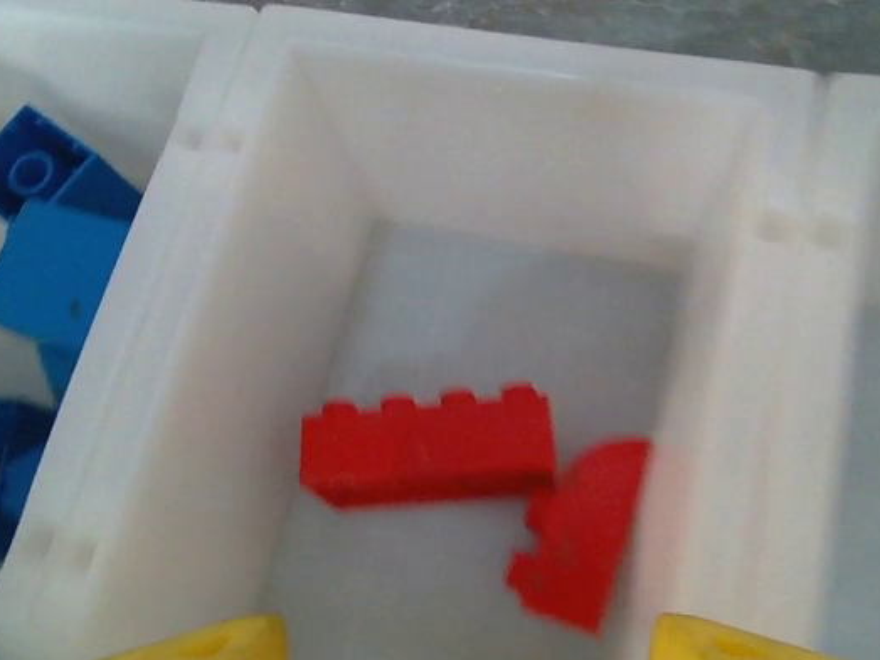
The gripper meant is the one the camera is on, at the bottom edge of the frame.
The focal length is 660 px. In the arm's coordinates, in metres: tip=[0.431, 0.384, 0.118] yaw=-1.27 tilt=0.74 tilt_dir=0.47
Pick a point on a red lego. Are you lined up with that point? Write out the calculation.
Red lego: at (463, 447)
Spot straight below the gripper: (518, 616)
Error right in the picture ~ -0.010 m
Error up in the picture ~ 0.041 m
Picture right, in the arm's axes = (cos(yaw), sin(yaw)) = (cos(-1.27), sin(-1.27)) = (0.296, -0.955)
Picture up, in the arm's axes = (-sin(yaw), cos(yaw)) = (0.955, 0.296)
Move = error right * picture right + error up * picture up = -0.010 * (0.296, -0.955) + 0.041 * (0.955, 0.296) = (0.036, 0.022) m
Target = tip + move = (0.431, 0.384) + (0.036, 0.022) = (0.467, 0.406) m
Distance to move = sqrt(0.036**2 + 0.022**2) = 0.042 m
Lined up (within 0.02 m)? 0.042 >= 0.02, so no
